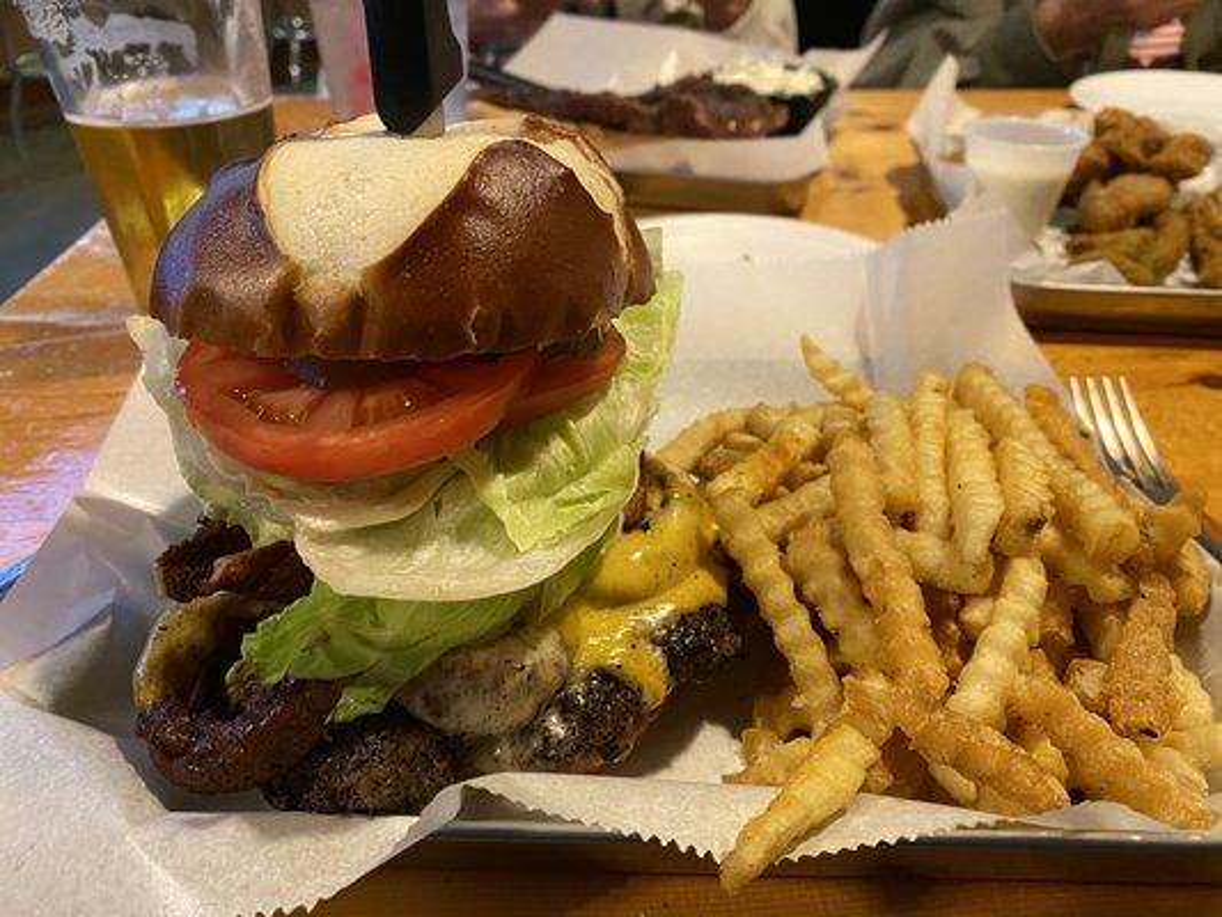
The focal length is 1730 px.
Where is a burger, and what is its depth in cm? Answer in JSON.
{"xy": [420, 475], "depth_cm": 40.7}
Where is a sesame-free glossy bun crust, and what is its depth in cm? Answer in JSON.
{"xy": [413, 253], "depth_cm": 37.8}
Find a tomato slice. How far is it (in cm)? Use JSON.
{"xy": [347, 411], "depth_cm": 39.3}
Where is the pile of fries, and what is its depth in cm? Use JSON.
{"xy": [952, 606], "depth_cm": 44.1}
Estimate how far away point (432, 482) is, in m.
0.408
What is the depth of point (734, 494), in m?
0.461
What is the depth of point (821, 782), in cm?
37.5
